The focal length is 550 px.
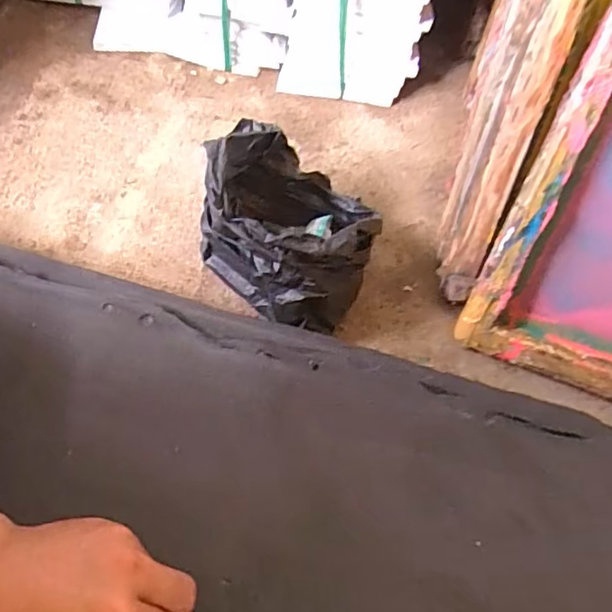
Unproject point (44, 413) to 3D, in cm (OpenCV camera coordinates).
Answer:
(-21.0, 8.5, 43.2)

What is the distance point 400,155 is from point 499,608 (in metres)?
0.477

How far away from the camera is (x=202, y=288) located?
0.568 meters

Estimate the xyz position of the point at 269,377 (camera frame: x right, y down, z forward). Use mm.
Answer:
(-30, 57, 446)

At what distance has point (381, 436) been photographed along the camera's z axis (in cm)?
43.3

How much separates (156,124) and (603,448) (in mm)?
575

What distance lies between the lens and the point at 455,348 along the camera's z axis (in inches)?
21.86

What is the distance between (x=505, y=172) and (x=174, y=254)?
33.4 centimetres

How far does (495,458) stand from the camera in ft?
1.399

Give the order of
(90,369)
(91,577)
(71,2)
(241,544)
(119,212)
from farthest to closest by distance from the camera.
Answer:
1. (71,2)
2. (119,212)
3. (90,369)
4. (241,544)
5. (91,577)

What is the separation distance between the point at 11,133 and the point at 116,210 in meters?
0.184

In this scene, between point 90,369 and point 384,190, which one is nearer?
point 90,369

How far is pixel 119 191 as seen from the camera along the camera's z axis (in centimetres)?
61.4

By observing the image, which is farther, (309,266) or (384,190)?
(384,190)

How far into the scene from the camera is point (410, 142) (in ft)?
2.251

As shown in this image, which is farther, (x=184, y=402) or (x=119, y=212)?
(x=119, y=212)

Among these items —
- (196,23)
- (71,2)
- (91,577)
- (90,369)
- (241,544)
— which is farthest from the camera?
(71,2)

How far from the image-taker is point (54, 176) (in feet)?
2.011

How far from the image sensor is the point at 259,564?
0.398 meters

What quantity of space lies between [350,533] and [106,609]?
0.176 metres

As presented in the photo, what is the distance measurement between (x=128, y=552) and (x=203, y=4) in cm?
59.7

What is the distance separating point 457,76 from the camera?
0.742 meters

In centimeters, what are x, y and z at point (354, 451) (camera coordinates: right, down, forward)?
(3.6, 11.0, 43.0)
